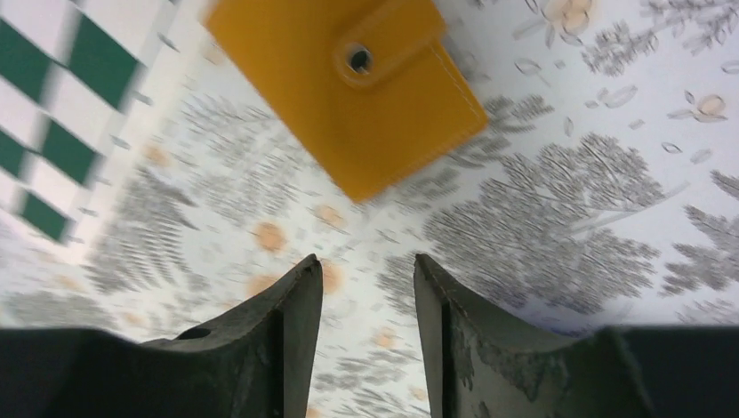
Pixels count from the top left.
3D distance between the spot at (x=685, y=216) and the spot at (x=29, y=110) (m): 0.351
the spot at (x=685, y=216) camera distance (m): 0.171
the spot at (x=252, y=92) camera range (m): 0.187
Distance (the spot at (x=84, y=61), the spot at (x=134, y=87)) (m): 0.028
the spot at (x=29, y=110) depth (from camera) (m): 0.224
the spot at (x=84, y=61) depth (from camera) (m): 0.198
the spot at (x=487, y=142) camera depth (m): 0.174
